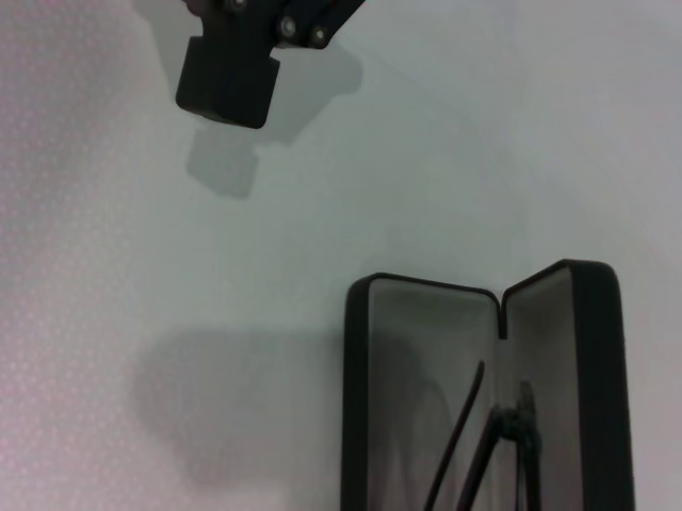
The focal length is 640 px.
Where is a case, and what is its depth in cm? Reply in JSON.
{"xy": [418, 335], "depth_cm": 26.3}
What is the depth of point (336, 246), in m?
0.257
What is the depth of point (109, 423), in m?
0.201
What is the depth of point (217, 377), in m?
0.222
